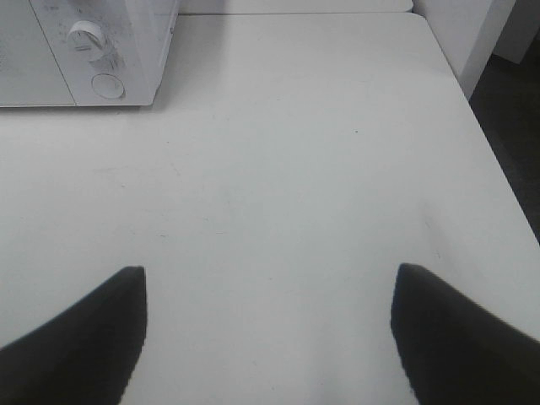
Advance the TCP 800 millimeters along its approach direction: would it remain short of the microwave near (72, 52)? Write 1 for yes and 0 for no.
0
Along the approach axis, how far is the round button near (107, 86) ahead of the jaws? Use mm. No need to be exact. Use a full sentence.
Counting only the direction the gripper points, the round button near (107, 86) is ahead of the jaw tips by 403 millimeters.
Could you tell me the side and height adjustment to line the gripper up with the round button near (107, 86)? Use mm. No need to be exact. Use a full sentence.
Lining up the fingers on the round button near (107, 86) means moving them 180 millimeters to the left and 5 millimeters up.
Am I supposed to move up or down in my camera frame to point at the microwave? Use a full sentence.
The gripper, to aim squarely at the microwave, must move in the image up.
